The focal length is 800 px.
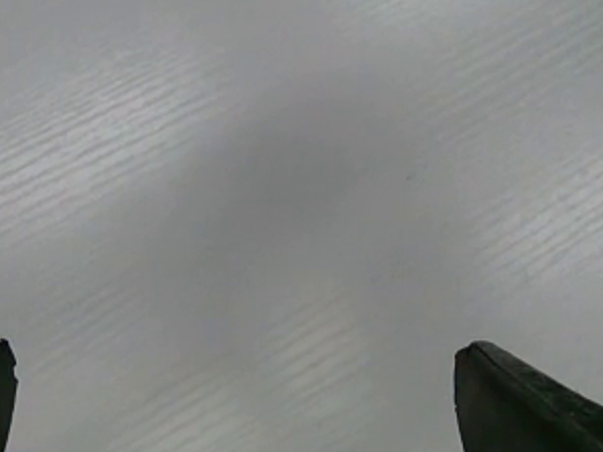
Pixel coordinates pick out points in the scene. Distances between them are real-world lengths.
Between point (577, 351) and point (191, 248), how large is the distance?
0.157 meters

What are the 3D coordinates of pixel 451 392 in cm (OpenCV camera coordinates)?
(5.9, 6.6, 31.3)

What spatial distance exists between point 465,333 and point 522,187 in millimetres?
60

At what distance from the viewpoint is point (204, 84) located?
11.38 inches

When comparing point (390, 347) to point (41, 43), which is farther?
point (390, 347)

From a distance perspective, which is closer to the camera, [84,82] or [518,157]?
[84,82]

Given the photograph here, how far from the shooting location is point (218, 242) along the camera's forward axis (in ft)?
0.970

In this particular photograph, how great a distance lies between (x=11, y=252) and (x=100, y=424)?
0.241ft

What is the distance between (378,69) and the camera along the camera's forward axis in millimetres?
296

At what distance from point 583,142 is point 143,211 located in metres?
0.169

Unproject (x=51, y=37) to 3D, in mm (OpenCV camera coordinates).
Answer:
(-89, -67, 281)

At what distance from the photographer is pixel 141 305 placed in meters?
0.294

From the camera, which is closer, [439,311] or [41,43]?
[41,43]

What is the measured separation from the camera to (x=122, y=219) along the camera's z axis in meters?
0.290

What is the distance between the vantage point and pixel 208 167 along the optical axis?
292 millimetres

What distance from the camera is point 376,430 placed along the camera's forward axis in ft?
1.019

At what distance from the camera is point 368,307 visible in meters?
0.305

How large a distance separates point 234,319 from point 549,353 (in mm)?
125

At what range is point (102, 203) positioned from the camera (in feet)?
0.949

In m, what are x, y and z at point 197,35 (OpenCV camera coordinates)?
(-0.037, -0.068, 0.287)

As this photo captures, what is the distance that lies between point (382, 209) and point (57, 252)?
12.2 cm
